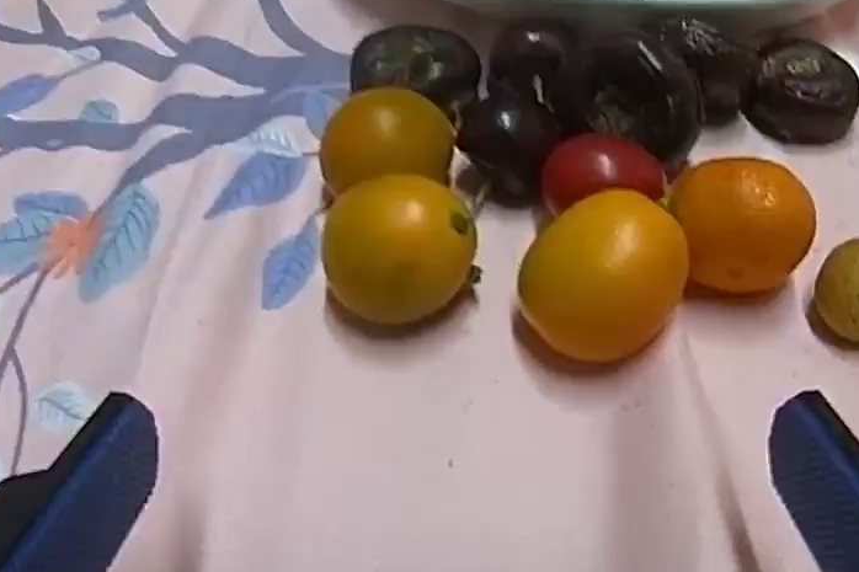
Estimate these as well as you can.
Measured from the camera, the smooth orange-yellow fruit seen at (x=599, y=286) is 15.8 centimeters away.
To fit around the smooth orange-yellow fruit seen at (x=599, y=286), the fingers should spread 4.0 centimeters.
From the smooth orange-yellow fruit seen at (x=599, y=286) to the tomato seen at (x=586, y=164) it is 4.1 centimeters.
